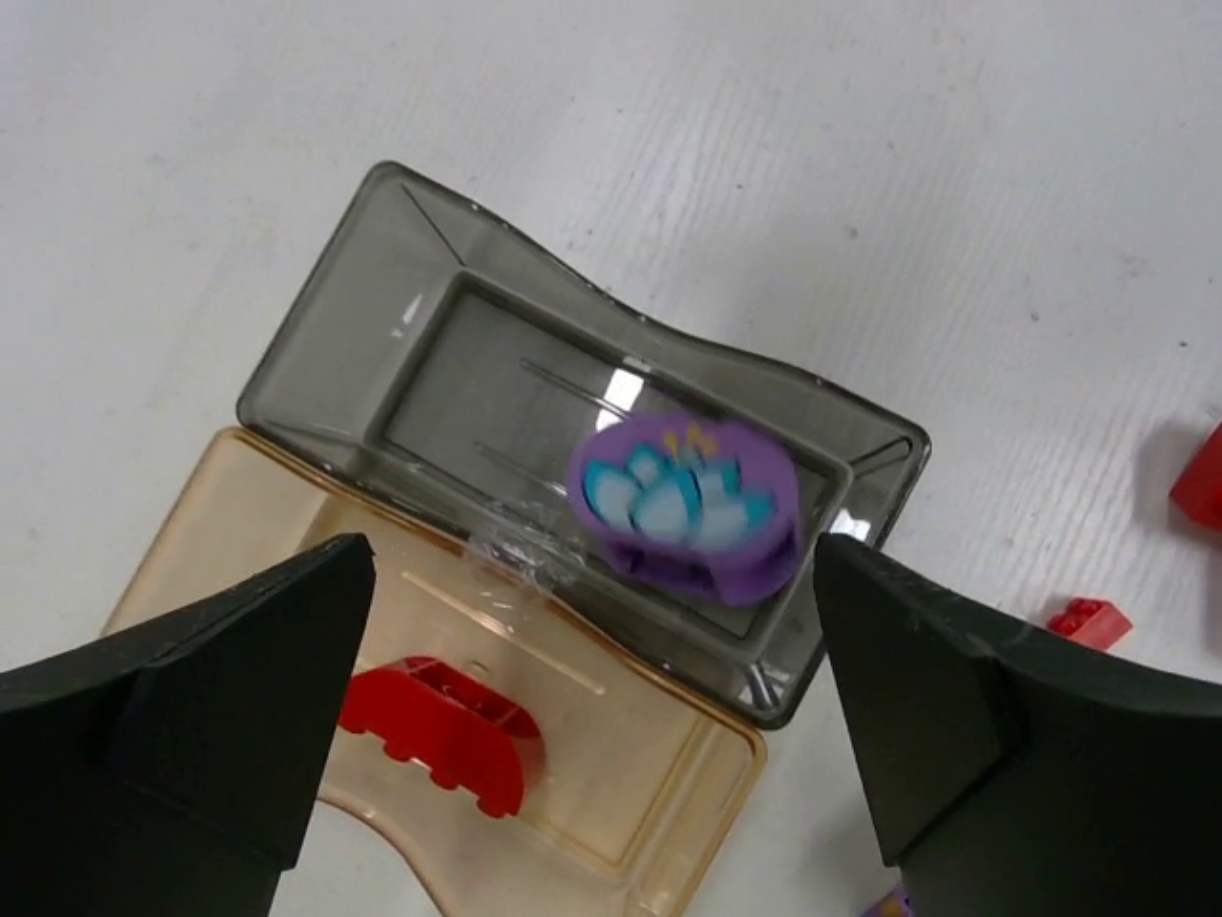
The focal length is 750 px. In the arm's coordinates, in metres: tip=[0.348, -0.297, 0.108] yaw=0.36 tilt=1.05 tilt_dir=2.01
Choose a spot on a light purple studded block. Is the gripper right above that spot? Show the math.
Light purple studded block: at (684, 497)
Where the gripper would land: (622, 559)
Error right in the picture ≈ 0.017 m
Error up in the picture ≈ 0.015 m
Picture right, in the arm's axes = (cos(yaw), sin(yaw)) = (cos(0.36), sin(0.36)) = (0.936, 0.352)
Picture up, in the arm's axes = (-sin(yaw), cos(yaw)) = (-0.352, 0.936)
Move = error right · picture right + error up · picture up = 0.017 · (0.936, 0.352) + 0.015 · (-0.352, 0.936) = (0.011, 0.020) m
New position = tip + move = (0.348, -0.297) + (0.011, 0.020) = (0.359, -0.277) m
Length of the move = √(0.011² + 0.020²) = 0.023 m
Lined up (within 0.02 m)? 0.023 ≥ 0.02, so no
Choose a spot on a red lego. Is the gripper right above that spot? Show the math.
Red lego: at (1093, 621)
Where the gripper would land: (622, 559)
Error right in the picture ≈ 0.132 m
Error up in the picture ≈ -0.019 m
Picture right, in the arm's axes = (cos(yaw), sin(yaw)) = (cos(0.36), sin(0.36)) = (0.936, 0.352)
Picture up, in the arm's axes = (-sin(yaw), cos(yaw)) = (-0.352, 0.936)
Move = error right · picture right + error up · picture up = 0.132 · (0.936, 0.352) + (-0.019) · (-0.352, 0.936) = (0.130, 0.029) m
New position = tip + move = (0.348, -0.297) + (0.130, 0.029) = (0.478, -0.268) m
Length of the move = √(0.130² + 0.029²) = 0.133 m
Lined up (within 0.02 m)? 0.133 ≥ 0.02, so no
